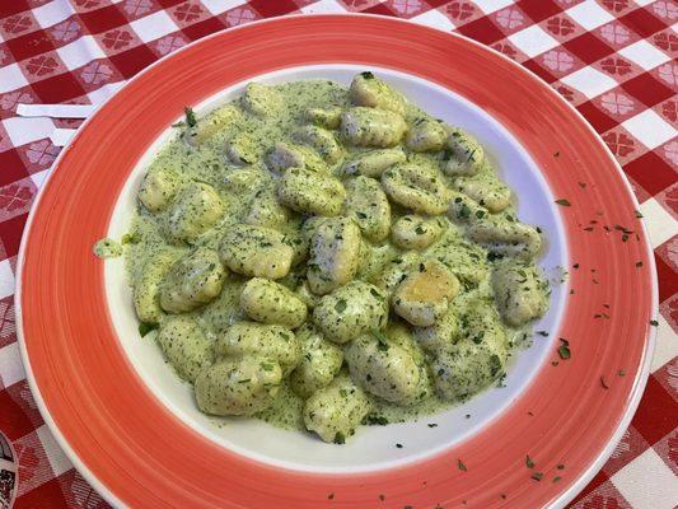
estimated width of the plate center (inches): 7.5
